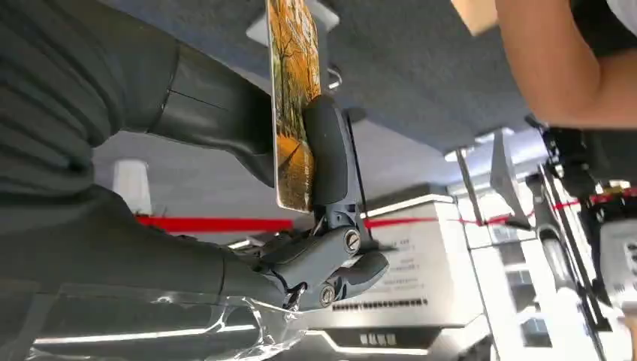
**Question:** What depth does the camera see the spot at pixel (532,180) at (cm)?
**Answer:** About 166.5 centimeters

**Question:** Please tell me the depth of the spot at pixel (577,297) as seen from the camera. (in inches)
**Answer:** About 58.0 inches

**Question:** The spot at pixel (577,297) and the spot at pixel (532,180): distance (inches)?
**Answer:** About 22.6 inches

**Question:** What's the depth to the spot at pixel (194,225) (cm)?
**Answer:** About 107.7 centimeters

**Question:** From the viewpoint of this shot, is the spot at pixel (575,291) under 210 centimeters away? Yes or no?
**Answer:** Yes

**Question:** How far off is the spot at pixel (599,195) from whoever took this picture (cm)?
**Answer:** About 146.7 centimeters

